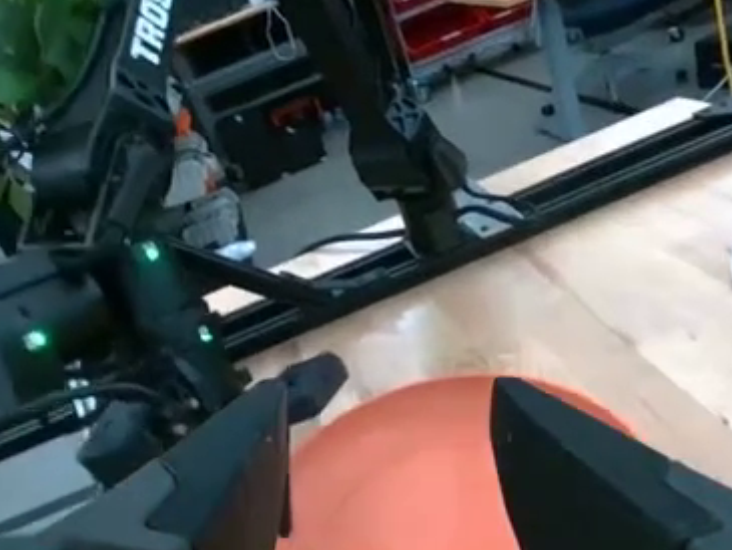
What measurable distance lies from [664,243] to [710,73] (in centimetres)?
253.0

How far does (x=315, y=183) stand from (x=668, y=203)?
2998mm

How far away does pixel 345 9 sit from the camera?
524mm

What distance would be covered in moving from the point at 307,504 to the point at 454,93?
3619 millimetres

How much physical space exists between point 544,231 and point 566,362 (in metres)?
0.197

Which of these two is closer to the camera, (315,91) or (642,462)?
(642,462)

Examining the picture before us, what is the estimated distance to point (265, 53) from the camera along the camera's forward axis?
3.552 metres

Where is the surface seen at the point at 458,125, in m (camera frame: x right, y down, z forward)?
(0.452, -0.742, 3.295)

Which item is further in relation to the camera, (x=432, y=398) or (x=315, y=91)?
(x=315, y=91)

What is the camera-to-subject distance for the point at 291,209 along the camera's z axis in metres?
3.275

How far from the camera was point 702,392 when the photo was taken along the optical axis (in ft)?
1.351

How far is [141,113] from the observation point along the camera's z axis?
1.129 feet

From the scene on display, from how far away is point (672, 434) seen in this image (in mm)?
393

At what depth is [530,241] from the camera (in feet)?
2.088

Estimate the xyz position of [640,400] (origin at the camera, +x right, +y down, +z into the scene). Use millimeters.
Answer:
(174, 80, 423)

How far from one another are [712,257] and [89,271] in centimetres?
45.7

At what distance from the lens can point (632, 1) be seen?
2777 mm

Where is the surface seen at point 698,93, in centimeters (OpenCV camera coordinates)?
(131.0, -71.6, 266.4)

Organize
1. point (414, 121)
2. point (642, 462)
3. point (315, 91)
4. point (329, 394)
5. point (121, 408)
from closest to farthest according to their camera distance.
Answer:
point (642, 462), point (121, 408), point (329, 394), point (414, 121), point (315, 91)

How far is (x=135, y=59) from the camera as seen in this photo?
353 millimetres

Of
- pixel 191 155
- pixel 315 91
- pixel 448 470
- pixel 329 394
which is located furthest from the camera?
pixel 315 91

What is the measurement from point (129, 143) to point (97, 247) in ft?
0.198
